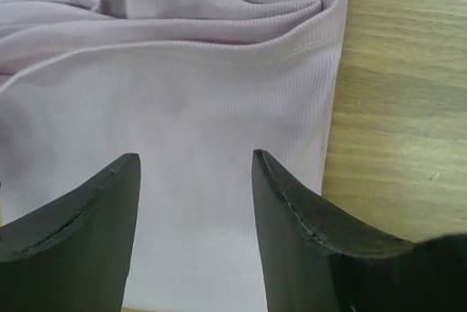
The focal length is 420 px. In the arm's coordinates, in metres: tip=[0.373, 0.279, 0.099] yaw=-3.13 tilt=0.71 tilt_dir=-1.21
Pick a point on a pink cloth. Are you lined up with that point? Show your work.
Pink cloth: at (154, 9)
Going straight down, the gripper lands at: (236, 118)
Error right in the image ≈ -0.039 m
Error up in the image ≈ 0.054 m
Image right, in the arm's axes = (cos(yaw), sin(yaw)) = (cos(-3.13), sin(-3.13)) = (-1.000, -0.012)
Image up, in the arm's axes = (-sin(yaw), cos(yaw)) = (0.012, -1.000)
Move = error right × image right + error up × image up = -0.039 × (-1.000, -0.012) + 0.054 × (0.012, -1.000) = (0.040, -0.054) m
Goal = tip + move = (0.373, 0.279) + (0.040, -0.054) = (0.413, 0.225) m
Length of the move = √(0.040² + (-0.054)²) = 0.067 m
Lined up (within 0.02 m)? 0.067 ≥ 0.02, so no
